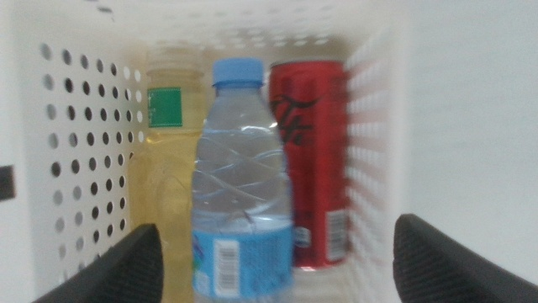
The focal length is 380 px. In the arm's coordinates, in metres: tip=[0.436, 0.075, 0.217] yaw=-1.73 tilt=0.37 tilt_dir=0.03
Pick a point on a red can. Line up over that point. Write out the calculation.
Red can: at (310, 160)
Spot straight below the gripper: (290, 203)
Gap right in the picture ≈ 0.013 m
Gap up in the picture ≈ 0.024 m
Picture right, in the arm's axes = (cos(yaw), sin(yaw)) = (cos(-1.73), sin(-1.73)) = (-0.159, -0.987)
Picture up, in the arm's axes = (-sin(yaw), cos(yaw)) = (0.987, -0.159)
Move = gap right × picture right + gap up × picture up = 0.013 × (-0.159, -0.987) + 0.024 × (0.987, -0.159) = (0.022, -0.017) m
Goal = tip + move = (0.436, 0.075) + (0.022, -0.017) = (0.458, 0.058) m
Length of the move = √(0.022² + (-0.017)²) = 0.028 m
Lined up already (within 0.02 m)? 0.028 ≥ 0.02, so no
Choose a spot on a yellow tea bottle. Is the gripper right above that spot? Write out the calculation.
Yellow tea bottle: at (172, 168)
Spot straight below the gripper: (290, 203)
Gap right in the picture ≈ -0.085 m
Gap up in the picture ≈ 0.021 m
Picture right, in the arm's axes = (cos(yaw), sin(yaw)) = (cos(-1.73), sin(-1.73)) = (-0.159, -0.987)
Picture up, in the arm's axes = (-sin(yaw), cos(yaw)) = (0.987, -0.159)
Move = gap right × picture right + gap up × picture up = -0.085 × (-0.159, -0.987) + 0.021 × (0.987, -0.159) = (0.034, 0.081) m
Goal = tip + move = (0.436, 0.075) + (0.034, 0.081) = (0.470, 0.156) m
Length of the move = √(0.034² + 0.081²) = 0.088 m
Lined up (within 0.02 m)? 0.088 ≥ 0.02, so no
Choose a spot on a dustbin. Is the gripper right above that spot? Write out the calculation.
Dustbin: at (84, 151)
Spot straight below the gripper: (290, 203)
Gap right in the picture ≈ -0.126 m
Gap up in the picture ≈ 0.034 m
Picture right, in the arm's axes = (cos(yaw), sin(yaw)) = (cos(-1.73), sin(-1.73)) = (-0.159, -0.987)
Picture up, in the arm's axes = (-sin(yaw), cos(yaw)) = (0.987, -0.159)
Move = gap right × picture right + gap up × picture up = -0.126 × (-0.159, -0.987) + 0.034 × (0.987, -0.159) = (0.054, 0.119) m
Goal = tip + move = (0.436, 0.075) + (0.054, 0.119) = (0.490, 0.194) m
Length of the move = √(0.054² + 0.119²) = 0.131 m
Lined up (within 0.02 m)? 0.131 ≥ 0.02, so no
